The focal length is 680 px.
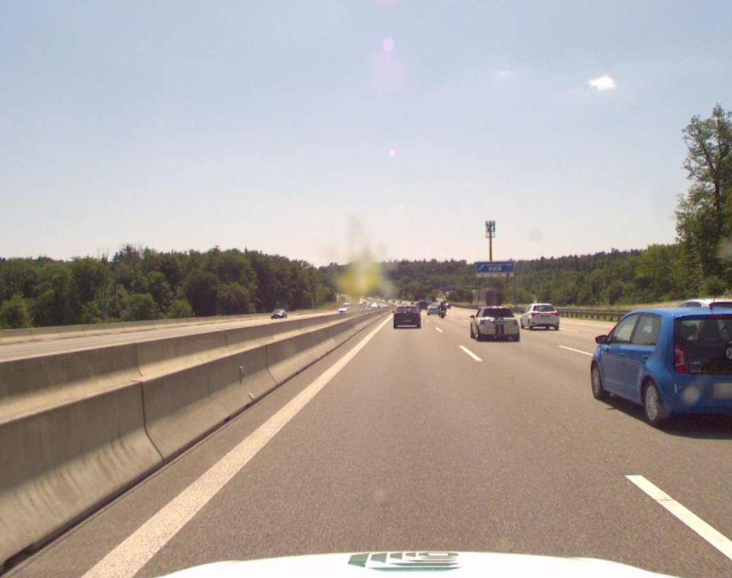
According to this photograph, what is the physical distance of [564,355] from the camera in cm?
1892

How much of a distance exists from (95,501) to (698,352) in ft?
19.3

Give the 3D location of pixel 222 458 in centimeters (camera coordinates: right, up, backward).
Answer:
(-142, -168, -683)

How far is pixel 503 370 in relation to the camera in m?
15.0

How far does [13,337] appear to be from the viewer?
42.9 m

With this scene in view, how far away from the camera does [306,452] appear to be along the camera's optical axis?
23.1ft

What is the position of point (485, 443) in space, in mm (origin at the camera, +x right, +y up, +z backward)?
(1320, -1673, -7316)

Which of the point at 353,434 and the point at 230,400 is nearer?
the point at 353,434

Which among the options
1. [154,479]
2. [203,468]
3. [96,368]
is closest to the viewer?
[154,479]

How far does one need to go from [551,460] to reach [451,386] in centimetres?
589

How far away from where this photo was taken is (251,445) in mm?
7439

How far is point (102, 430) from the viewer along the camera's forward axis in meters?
5.73

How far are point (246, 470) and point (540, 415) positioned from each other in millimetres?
4418

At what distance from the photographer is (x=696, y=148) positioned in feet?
257

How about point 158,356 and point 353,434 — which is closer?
point 353,434

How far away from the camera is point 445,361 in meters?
17.9

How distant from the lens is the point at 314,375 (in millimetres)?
14743

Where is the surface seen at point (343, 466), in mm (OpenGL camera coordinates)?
(-196, -1660, -6363)

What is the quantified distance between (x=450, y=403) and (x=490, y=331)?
15279 mm

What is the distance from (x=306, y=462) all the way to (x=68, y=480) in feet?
7.50

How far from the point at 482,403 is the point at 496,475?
170 inches

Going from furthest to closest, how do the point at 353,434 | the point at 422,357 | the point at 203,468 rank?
the point at 422,357
the point at 353,434
the point at 203,468

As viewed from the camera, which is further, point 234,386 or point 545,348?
point 545,348
